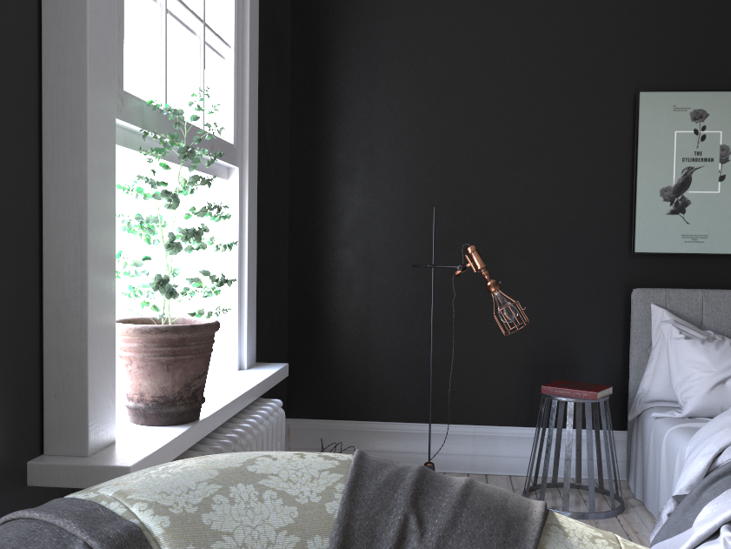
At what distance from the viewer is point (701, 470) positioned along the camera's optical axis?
337 centimetres

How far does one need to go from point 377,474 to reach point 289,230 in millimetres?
4137

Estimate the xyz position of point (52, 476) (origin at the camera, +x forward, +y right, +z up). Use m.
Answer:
(2.12, -0.86, -0.55)

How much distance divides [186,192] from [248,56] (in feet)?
4.24

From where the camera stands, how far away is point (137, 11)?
2610mm

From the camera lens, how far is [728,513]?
283 cm

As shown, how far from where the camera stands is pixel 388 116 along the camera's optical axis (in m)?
5.29

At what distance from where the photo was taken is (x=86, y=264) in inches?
85.3

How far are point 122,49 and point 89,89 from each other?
1.10 feet

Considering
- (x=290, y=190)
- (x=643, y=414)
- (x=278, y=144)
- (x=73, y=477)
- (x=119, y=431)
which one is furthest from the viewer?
(x=290, y=190)

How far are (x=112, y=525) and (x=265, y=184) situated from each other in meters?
3.74

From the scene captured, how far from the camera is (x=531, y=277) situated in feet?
17.1

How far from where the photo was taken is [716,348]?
14.7ft

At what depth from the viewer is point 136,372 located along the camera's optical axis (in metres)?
2.54

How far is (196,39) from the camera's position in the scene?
10.5ft

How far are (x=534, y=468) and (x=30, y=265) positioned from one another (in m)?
3.93

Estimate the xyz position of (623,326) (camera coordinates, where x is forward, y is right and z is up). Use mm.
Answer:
(5142, 1735, -351)

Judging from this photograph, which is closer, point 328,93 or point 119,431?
point 119,431

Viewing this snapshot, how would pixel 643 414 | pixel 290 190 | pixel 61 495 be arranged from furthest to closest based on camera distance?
pixel 290 190 → pixel 643 414 → pixel 61 495

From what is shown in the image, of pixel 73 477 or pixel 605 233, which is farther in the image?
pixel 605 233

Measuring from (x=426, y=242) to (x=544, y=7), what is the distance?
174 cm

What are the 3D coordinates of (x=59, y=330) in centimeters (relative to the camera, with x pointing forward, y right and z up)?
(218, -86, -16)

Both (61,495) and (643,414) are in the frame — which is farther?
(643,414)
